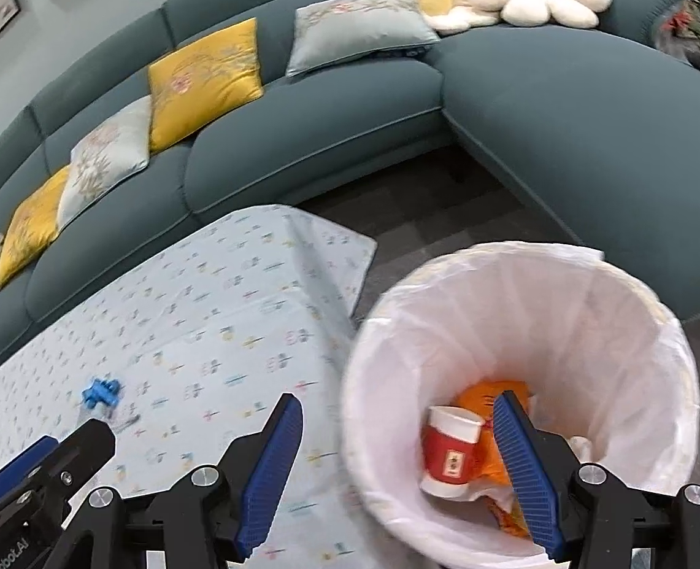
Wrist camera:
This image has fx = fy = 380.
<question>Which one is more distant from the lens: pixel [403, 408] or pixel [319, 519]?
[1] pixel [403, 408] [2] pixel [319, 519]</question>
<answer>[1]</answer>
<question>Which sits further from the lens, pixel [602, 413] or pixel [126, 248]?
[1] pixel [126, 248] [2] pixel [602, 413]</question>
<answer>[1]</answer>
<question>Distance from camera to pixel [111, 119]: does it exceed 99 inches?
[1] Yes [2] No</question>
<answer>[2]</answer>
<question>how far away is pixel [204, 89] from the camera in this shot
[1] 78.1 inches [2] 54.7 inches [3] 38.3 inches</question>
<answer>[3]</answer>
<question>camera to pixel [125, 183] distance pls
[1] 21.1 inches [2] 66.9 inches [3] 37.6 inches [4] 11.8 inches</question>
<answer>[3]</answer>
